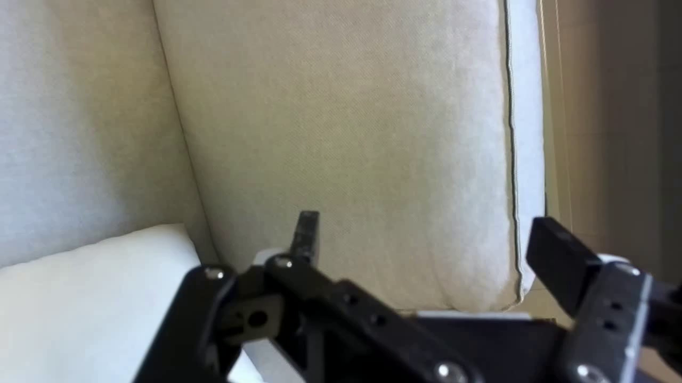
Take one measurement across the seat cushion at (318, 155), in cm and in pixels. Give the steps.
Physical span: about 44.4 cm
Opposite edges: (191, 155), (542, 155)
Span in the image = 542 - 191 = 351 px
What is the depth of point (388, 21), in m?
0.38
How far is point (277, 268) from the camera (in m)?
0.11
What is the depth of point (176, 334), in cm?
8.7
